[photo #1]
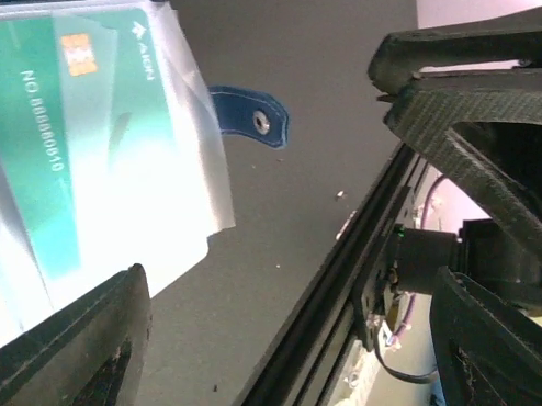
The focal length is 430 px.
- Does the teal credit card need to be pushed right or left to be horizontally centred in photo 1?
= right
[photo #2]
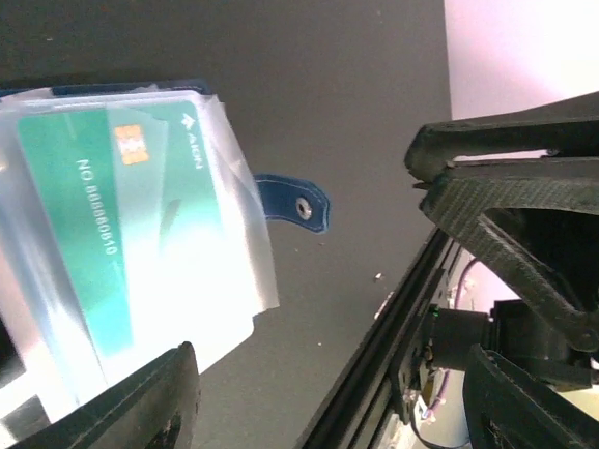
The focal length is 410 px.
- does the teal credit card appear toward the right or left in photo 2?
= left
